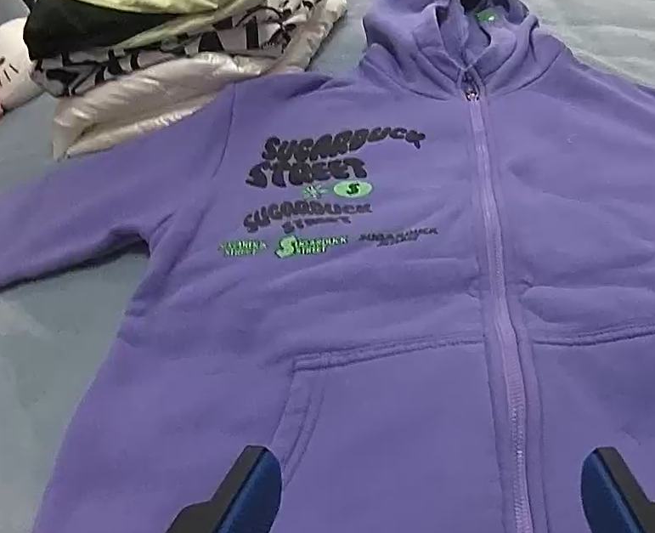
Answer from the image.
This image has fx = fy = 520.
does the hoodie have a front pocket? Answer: yes, there's a pocket on the lower front.
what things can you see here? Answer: there's a hoodie with printed lettering, a stack of folded clothes, part of a white plush-looking thing at the edge, and two gripper fingers.
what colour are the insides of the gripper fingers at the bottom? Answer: dark blue
Checking: how far is the point at (340, 61) from my camera right now? Answer: In this image, the depth of the point at (340, 61) is roughly 0.610 m.
Which is farther away in this picture, the point at (302, 143) or the point at (285, 58)? Answer: Of the point at (302, 143) and the point at (285, 58), the one farther from the camera is the point at (285, 58).
Tell me the distance between the camera and the purple zip hoodie at (364, 367). Answer: The purple zip hoodie at (364, 367) has a depth from the camera of 0.287 m.
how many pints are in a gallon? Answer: there are 8 pints in a gallon.
Which is further into the scene, the point at (465, 162) or the point at (216, 468)? Answer: Between the point at (465, 162) and the point at (216, 468), the greater distance from the camera belongs to the point at (465, 162).
